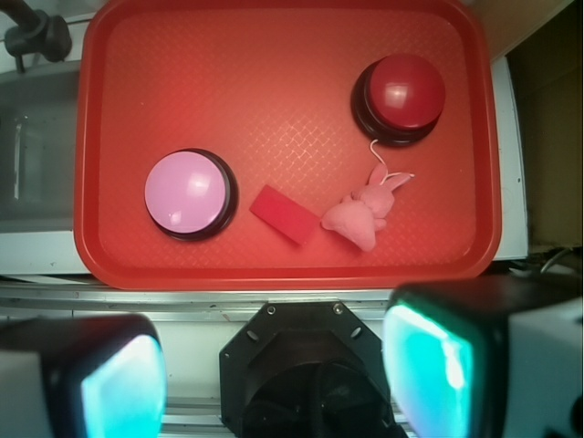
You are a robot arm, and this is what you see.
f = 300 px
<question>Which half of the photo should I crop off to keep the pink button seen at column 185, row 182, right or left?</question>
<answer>right</answer>
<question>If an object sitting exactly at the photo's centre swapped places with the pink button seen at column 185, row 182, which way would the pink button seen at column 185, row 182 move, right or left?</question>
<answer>right</answer>
